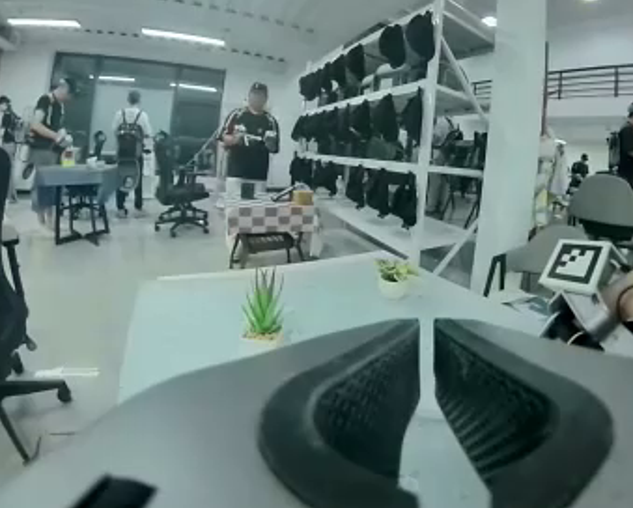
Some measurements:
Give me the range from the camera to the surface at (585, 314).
18.7 cm.
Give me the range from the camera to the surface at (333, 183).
217.5 cm.
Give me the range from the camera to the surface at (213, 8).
318.3 cm.
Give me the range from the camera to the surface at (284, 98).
516.4 cm.
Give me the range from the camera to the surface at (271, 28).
367.4 cm.
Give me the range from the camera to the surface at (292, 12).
310.9 cm.
